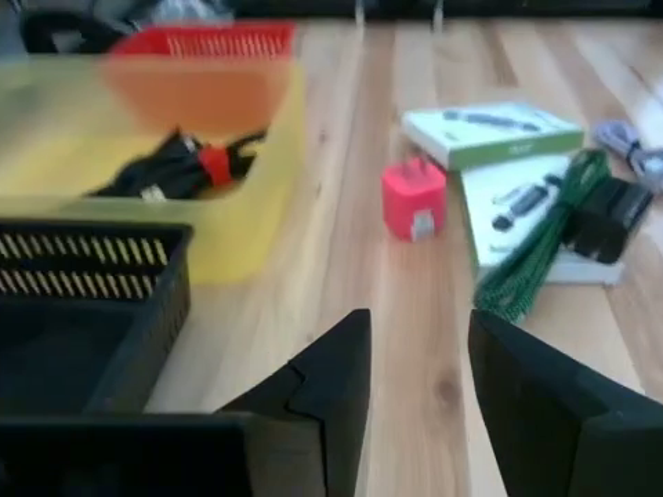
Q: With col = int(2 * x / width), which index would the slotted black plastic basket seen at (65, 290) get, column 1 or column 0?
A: column 0
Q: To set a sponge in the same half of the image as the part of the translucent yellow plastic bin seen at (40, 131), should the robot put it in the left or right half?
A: left
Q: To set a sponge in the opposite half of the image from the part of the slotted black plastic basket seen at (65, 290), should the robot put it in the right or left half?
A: right
